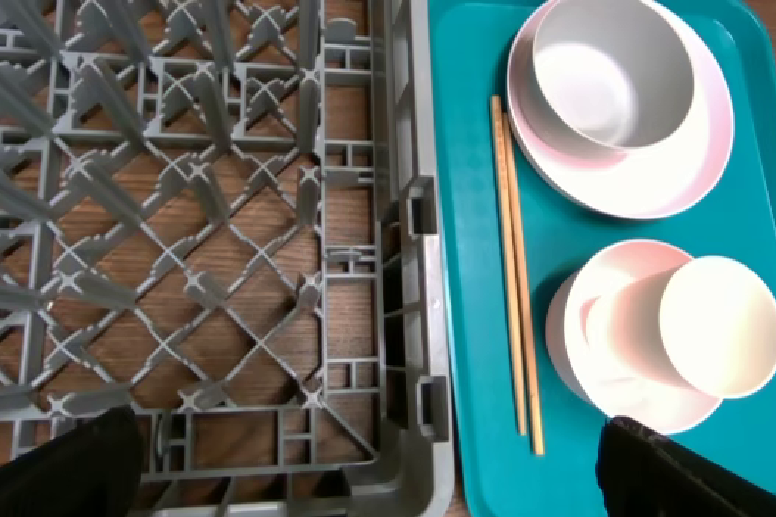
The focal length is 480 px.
How far does the white cup located at (686, 326) sit from the gripper fingertips? Round it.
23 cm
Find the left/right offset of the chopstick located at (507, 125) relative to the tips of the gripper. Round it.
right: 10 cm
Please estimate how far the chopstick located at (507, 125) lies ahead of the gripper tips along its pointing axis. Round it.
29 cm
which way in the cam pic up or down so the jaws face the chopstick located at (507, 125)
up
